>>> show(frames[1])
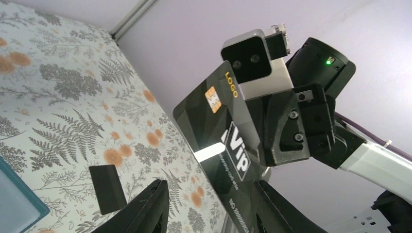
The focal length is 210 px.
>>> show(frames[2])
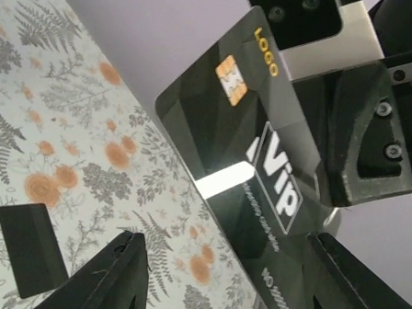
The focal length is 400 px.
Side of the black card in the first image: left.
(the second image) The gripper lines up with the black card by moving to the left.
